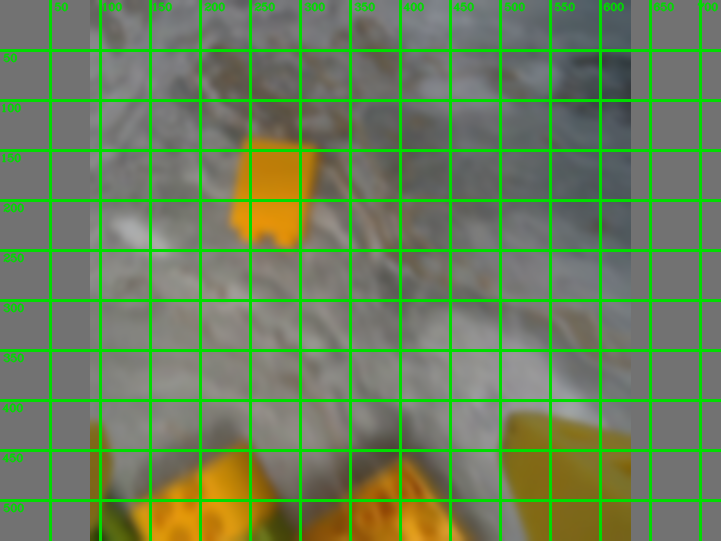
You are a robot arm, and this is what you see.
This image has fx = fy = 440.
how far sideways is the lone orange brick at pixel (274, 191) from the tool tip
Looks like 0.011 m left.
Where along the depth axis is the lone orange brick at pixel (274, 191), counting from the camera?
I'd estimate 0.182 m.
